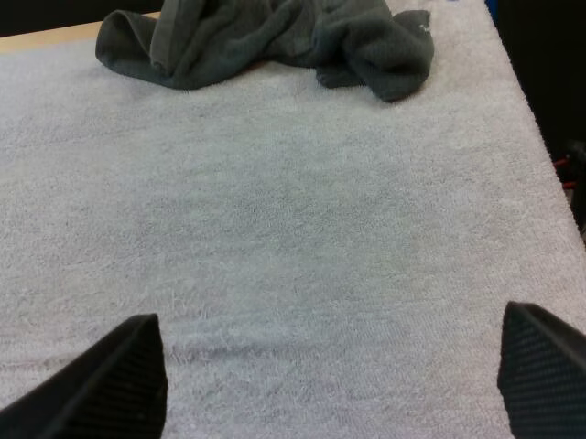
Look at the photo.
depth of the surface at x=306, y=173
(Unit: centimeters) A rough figure will do. Number only.
46

depth of the surface at x=168, y=261
(Unit: centimeters) A rough figure will do. Number only.
42

depth of the surface at x=427, y=294
(Unit: centimeters) A rough figure will do. Number only.
36

depth of the surface at x=185, y=301
(Unit: centimeters) A rough figure will do. Number only.
40

depth of the surface at x=77, y=105
(Unit: centimeters) A rough figure will do. Number only.
59

depth of the surface at x=265, y=190
(Unit: centimeters) A rough figure will do. Number only.
46

